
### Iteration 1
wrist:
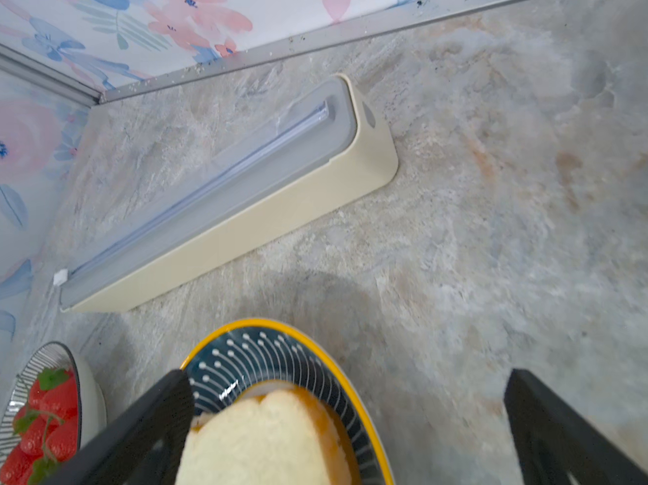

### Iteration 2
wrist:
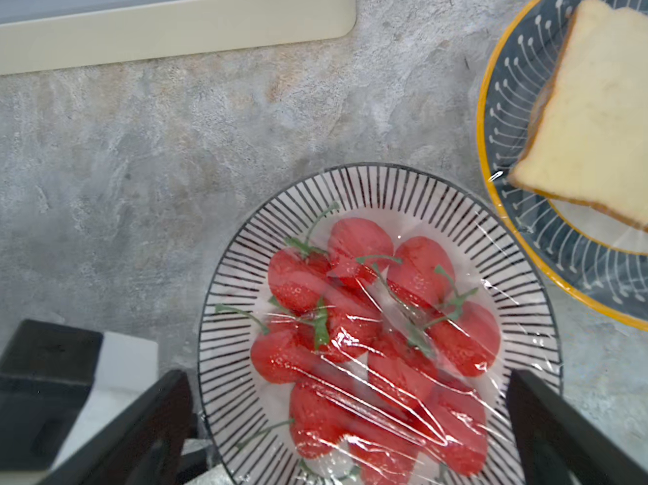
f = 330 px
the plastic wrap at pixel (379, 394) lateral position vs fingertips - 1.2cm right.
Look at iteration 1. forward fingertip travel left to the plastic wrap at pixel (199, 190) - 15.4cm.
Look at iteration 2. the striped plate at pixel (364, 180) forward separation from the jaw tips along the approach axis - 12.8cm.
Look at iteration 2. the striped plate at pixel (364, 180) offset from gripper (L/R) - 0.4cm right.
